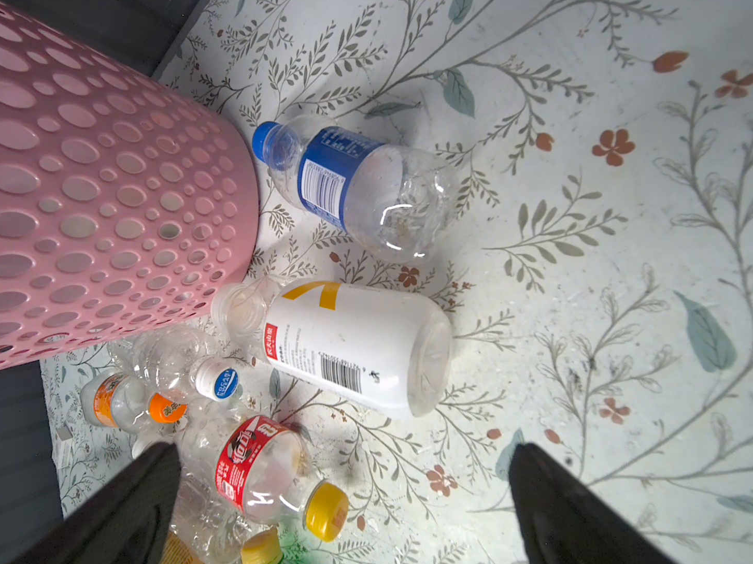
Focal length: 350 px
Question: Could you tell me the width of the yellow cap seen at (327,511)?
Answer: 1.1 inches

Question: How far is the yellow cap seen at (327,511) from where the picture was taken?
Answer: 8.9 inches

Question: Estimate how far from the lens the white-labelled bottle seen at (365,341) is.
Answer: 7.1 inches

